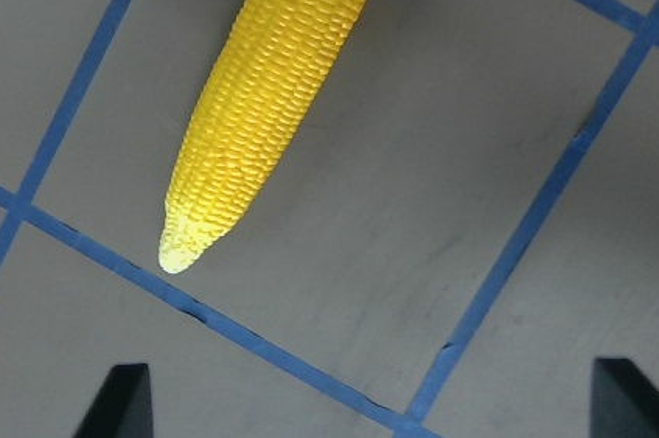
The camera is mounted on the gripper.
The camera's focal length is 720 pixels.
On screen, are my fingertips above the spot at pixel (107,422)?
yes

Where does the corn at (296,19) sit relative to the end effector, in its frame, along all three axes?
left by 1.8 centimetres / up by 8.4 centimetres / forward by 16.6 centimetres

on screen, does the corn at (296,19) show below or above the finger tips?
above

